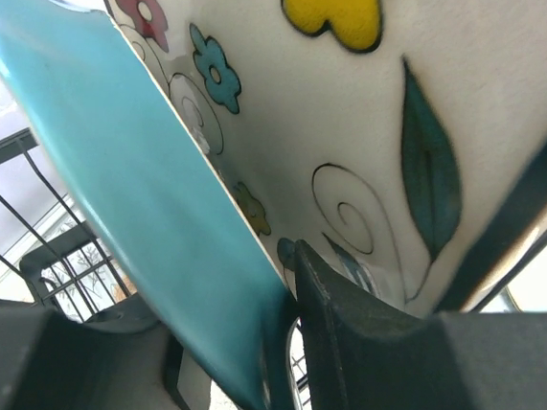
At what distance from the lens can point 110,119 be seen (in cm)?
7.5

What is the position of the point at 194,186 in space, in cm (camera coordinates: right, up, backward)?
(-1.9, 0.5, -9.1)

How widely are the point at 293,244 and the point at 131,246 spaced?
114mm

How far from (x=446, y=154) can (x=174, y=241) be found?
0.189 ft

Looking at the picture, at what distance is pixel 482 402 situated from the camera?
30mm

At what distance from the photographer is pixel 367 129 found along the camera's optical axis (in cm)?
9.4

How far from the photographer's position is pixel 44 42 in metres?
0.066

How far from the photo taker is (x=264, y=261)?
10.8cm

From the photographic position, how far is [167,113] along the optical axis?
0.091m

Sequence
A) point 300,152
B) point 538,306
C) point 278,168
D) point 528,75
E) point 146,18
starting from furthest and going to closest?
point 538,306
point 146,18
point 278,168
point 300,152
point 528,75

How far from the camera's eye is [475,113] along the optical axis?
0.065 meters

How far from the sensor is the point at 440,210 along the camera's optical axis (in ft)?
0.263

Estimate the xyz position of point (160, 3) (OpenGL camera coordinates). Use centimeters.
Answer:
(-4.8, 8.6, -15.6)

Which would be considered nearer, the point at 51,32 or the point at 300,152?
the point at 51,32

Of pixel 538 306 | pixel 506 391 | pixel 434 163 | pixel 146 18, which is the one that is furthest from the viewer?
pixel 538 306

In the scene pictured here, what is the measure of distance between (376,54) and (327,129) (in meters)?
0.031

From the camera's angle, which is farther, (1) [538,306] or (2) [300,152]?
(1) [538,306]

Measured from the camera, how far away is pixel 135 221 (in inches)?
2.82

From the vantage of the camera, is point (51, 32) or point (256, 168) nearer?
point (51, 32)

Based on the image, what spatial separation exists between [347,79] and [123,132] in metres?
0.054

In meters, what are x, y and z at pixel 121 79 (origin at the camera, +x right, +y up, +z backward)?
(-0.034, 0.028, -0.081)

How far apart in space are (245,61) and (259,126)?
0.084ft

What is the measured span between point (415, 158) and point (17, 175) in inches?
16.58
